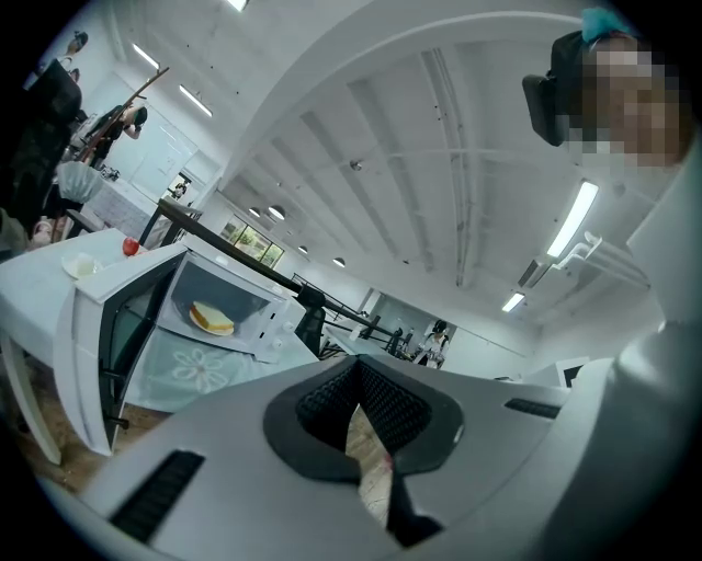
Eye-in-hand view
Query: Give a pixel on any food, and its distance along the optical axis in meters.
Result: [212, 319], 0.41 m
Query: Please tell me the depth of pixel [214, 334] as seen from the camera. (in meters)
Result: Approx. 0.41 m
